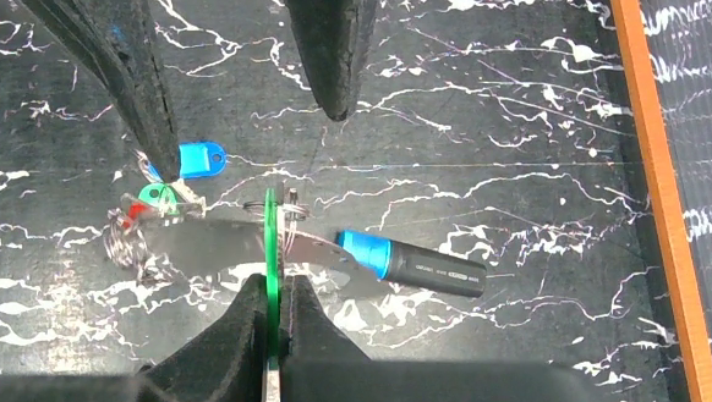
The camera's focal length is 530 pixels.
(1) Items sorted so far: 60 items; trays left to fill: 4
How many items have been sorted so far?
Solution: 60 items
(2) What is the depth value of the spot at <76, 194>? Reply in plain English.
Solution: The spot at <76, 194> sits about 31.0 cm away.
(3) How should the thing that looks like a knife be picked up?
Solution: Grip it by its black handle and keep clear of the blade.
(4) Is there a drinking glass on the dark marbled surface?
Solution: No, there isn't.
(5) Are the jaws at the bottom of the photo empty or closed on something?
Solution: They are closed on a thin green item.
